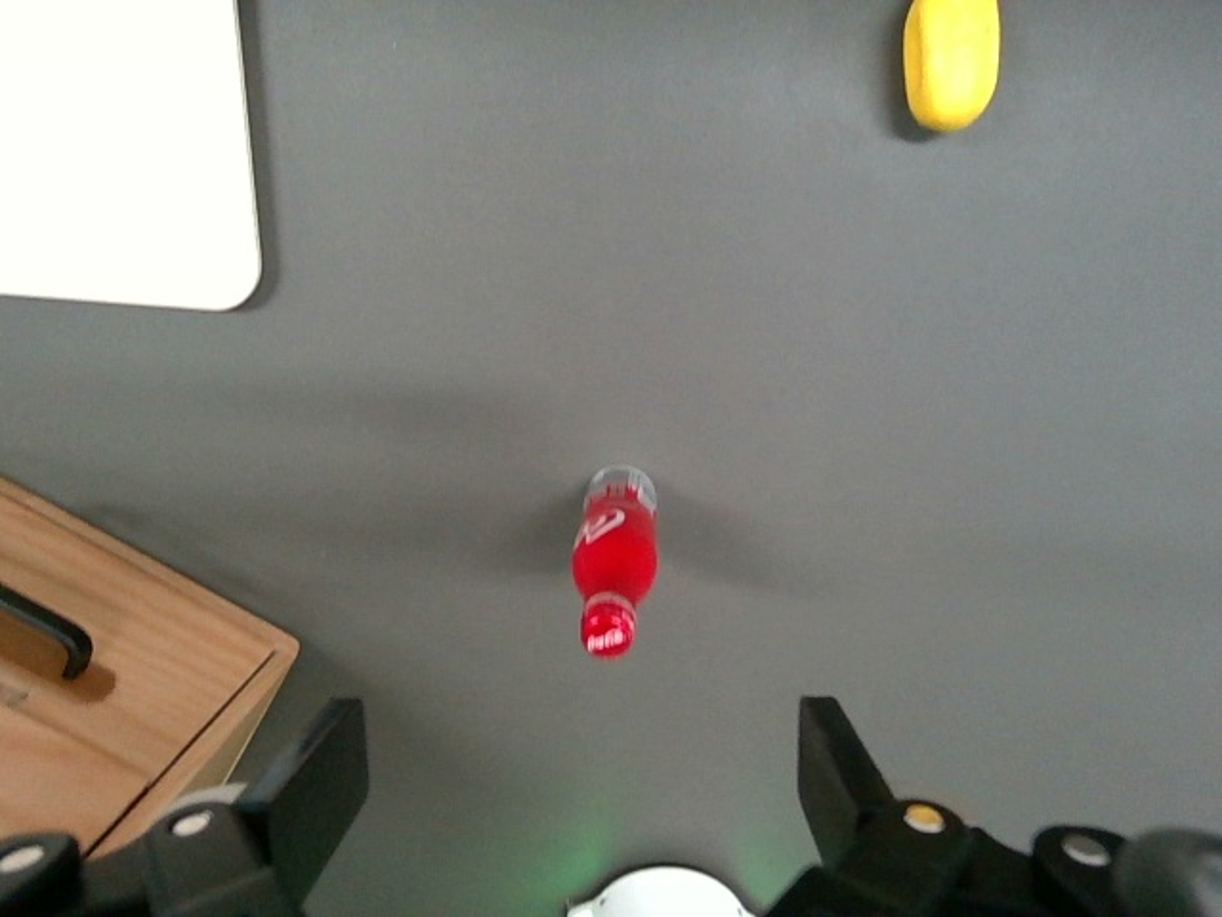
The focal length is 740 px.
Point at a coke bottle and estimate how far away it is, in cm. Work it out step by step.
Location: (615, 553)
Edge pixels: (571, 562), (657, 562)
Size in pixels = 657 - 571 = 86 px
True size ≈ 5.2 cm
Depth = focal length · true size / size in pixels = 740 · 5.2 / 86 = 44.7 cm
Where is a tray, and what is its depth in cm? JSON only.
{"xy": [115, 151], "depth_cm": 47.5}
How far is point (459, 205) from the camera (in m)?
0.483
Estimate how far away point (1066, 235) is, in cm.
47.8
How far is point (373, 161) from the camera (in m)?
0.476
